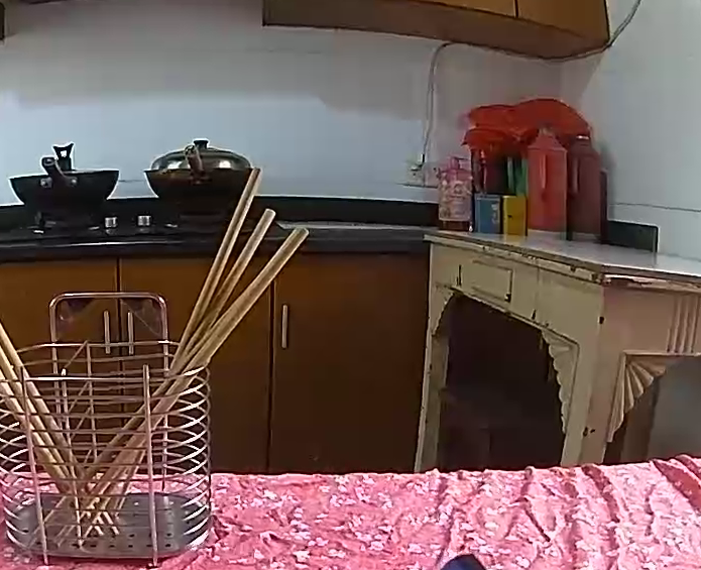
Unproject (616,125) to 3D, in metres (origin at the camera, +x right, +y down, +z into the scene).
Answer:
(0.929, -0.559, 1.938)

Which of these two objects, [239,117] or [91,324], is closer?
[91,324]

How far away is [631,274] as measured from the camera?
816mm

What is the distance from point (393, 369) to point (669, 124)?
114.0cm

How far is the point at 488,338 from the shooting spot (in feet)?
5.297

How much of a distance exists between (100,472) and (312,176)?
5.836ft

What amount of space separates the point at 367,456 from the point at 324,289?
47.7cm

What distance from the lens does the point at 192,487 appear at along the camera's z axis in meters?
0.416

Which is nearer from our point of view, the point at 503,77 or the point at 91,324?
the point at 91,324

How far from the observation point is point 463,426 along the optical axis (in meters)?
1.310

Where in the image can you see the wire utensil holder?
[99,442]

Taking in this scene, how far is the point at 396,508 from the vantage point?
47.3cm

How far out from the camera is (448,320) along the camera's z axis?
4.933ft

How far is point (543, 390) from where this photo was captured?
4.795 feet

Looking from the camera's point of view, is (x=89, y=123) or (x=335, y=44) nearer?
(x=89, y=123)

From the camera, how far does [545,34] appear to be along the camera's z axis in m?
1.927

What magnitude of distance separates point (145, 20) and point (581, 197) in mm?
1518

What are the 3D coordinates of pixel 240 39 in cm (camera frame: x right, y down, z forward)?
(-32.4, -83.8, 197.1)
